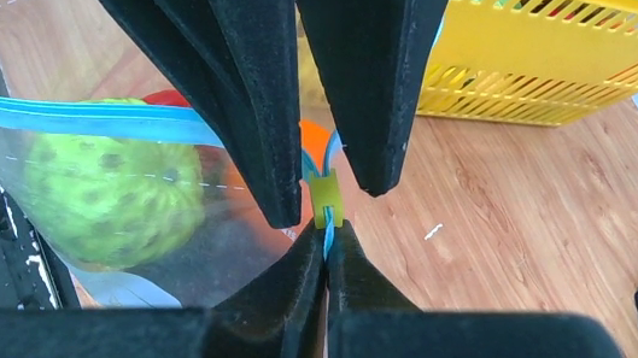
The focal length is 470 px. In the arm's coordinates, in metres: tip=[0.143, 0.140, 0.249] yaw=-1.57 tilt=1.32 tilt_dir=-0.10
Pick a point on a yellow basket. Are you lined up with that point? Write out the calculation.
Yellow basket: at (549, 40)
Where the gripper would land, going straight down: (221, 320)
Offset right in the picture ≈ 0.202 m
Offset up in the picture ≈ 0.198 m
Picture right, in the arm's axes = (cos(yaw), sin(yaw)) = (cos(-1.57), sin(-1.57)) = (0.001, -1.000)
Picture up, in the arm's axes = (-sin(yaw), cos(yaw)) = (1.000, 0.001)
Move = offset right * picture right + offset up * picture up = 0.202 * (0.001, -1.000) + 0.198 * (1.000, 0.001) = (0.198, -0.202) m
New position = tip + move = (0.143, 0.140) + (0.198, -0.202) = (0.341, -0.062) m
Distance to move = sqrt(0.198^2 + (-0.202)^2) = 0.283 m
Lined up (within 0.02 m)? 0.283 >= 0.02, so no
